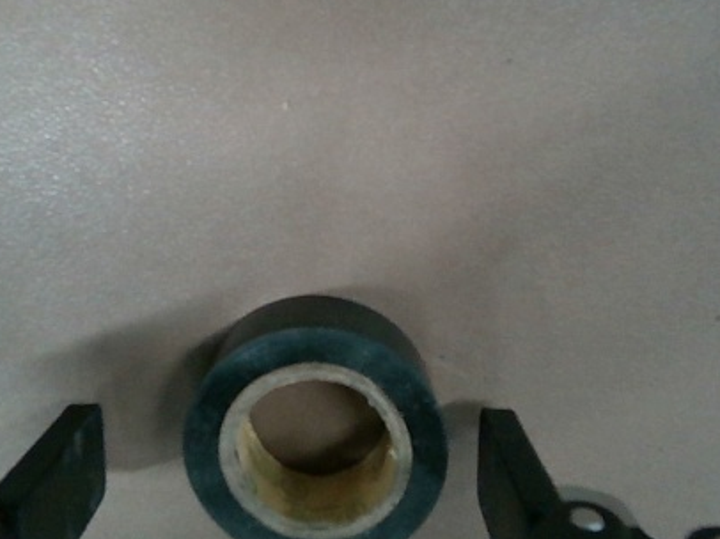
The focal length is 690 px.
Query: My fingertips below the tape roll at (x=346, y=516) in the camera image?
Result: No.
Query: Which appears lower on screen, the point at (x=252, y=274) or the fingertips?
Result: In the image, the fingertips appear lower than the point at (x=252, y=274).
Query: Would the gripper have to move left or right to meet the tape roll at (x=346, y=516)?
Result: Relative to the end effector, the tape roll at (x=346, y=516) falls on the right.
